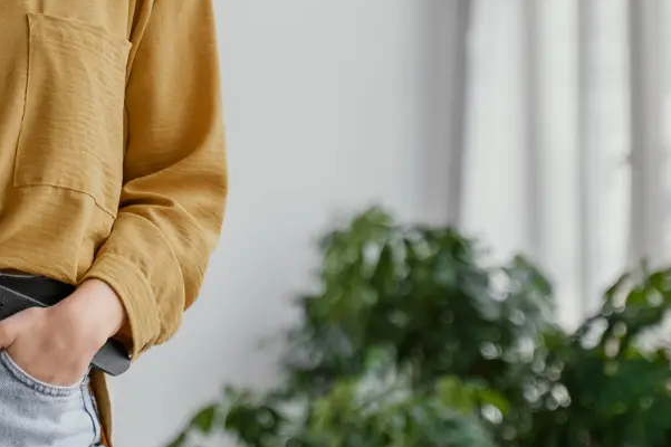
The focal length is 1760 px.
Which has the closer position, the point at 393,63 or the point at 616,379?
the point at 616,379

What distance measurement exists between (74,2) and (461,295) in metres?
3.84

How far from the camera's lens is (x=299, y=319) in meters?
6.68

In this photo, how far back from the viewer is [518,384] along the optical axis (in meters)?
4.27

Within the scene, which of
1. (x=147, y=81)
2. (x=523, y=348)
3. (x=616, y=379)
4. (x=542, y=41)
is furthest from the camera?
(x=542, y=41)

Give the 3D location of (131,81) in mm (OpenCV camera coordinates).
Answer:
(-166, -115, 1418)

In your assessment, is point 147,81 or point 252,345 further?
point 252,345

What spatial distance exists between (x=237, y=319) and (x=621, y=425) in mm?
3262

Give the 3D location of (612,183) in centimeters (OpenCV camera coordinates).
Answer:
(91, -13, 587)

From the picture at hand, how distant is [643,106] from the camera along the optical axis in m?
5.38

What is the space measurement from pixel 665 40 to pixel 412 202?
1.87 m

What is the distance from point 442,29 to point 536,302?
6.67 ft

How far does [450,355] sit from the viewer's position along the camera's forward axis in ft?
16.6

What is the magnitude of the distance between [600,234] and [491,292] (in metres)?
0.90

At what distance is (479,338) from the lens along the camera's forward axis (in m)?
5.04

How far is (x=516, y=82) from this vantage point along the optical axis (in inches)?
268

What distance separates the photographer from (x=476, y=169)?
22.3 feet

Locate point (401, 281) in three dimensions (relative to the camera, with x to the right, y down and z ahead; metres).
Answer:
(0.20, 0.17, 5.33)

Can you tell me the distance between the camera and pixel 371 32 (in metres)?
6.95

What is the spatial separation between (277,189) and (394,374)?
1.19m

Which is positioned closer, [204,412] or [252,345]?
[204,412]

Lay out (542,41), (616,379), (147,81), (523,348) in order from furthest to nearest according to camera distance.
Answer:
(542,41)
(523,348)
(616,379)
(147,81)

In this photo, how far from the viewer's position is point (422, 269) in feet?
17.2
